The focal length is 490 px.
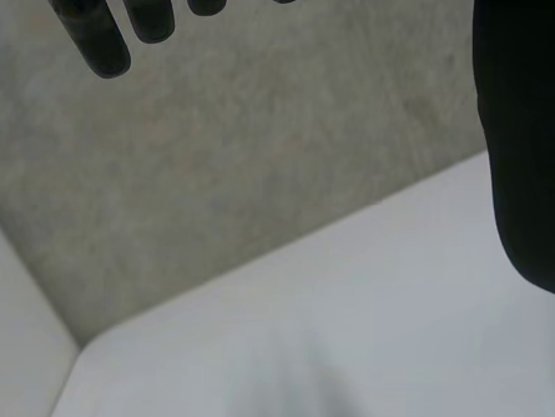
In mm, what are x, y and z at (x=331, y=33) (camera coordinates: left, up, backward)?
(-74, 240, -658)

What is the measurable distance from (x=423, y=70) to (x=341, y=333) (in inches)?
15.83

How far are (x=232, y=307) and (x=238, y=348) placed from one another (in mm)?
89

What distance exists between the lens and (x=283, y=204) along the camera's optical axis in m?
0.716

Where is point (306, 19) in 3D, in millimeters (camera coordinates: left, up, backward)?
(-39, 255, -649)

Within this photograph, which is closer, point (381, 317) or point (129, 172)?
point (381, 317)

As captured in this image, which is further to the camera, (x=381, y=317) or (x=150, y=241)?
(x=150, y=241)

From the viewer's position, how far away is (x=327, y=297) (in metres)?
0.571

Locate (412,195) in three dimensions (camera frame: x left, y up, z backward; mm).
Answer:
(-197, 19, -705)

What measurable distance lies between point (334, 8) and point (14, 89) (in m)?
0.428

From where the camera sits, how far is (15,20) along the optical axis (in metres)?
0.605

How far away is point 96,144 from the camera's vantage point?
659mm

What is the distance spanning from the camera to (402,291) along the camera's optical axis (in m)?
0.525

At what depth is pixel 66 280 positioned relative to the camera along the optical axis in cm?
70.5

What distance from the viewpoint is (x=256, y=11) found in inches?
25.10

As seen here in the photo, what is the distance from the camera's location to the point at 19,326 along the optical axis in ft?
1.981

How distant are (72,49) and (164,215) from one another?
245mm

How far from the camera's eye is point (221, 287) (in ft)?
2.270

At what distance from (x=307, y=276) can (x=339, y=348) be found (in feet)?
0.503

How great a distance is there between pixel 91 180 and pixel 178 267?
0.172 metres
